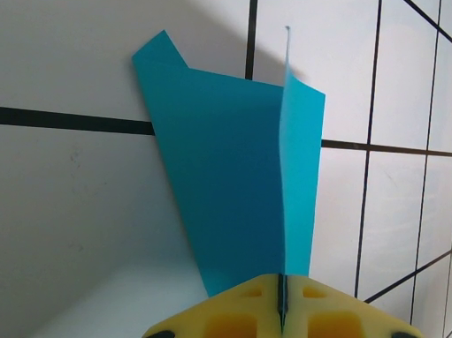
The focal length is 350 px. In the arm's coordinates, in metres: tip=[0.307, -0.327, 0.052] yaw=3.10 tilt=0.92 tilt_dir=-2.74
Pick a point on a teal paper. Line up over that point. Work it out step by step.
Teal paper: pixel (247, 205)
Where the gripper would land: (192, 256)
Gap right in the image ~ 0.021 m
Gap up in the image ~ 0.016 m
Image right, in the arm's axes = (cos(yaw), sin(yaw)) = (cos(3.10), sin(3.10)) = (-0.999, 0.042)
Image up, in the arm's axes = (-sin(yaw), cos(yaw)) = (-0.042, -0.999)
Move = gap right * image right + gap up * image up = 0.021 * (-0.999, 0.042) + 0.016 * (-0.042, -0.999) = (-0.022, -0.015) m
Goal = tip + move = (0.307, -0.327) + (-0.022, -0.015) = (0.285, -0.342) m
Distance to move = sqrt((-0.022)**2 + (-0.015)**2) = 0.027 m
Already lined up (within 0.02 m)? 0.027 >= 0.02, so no
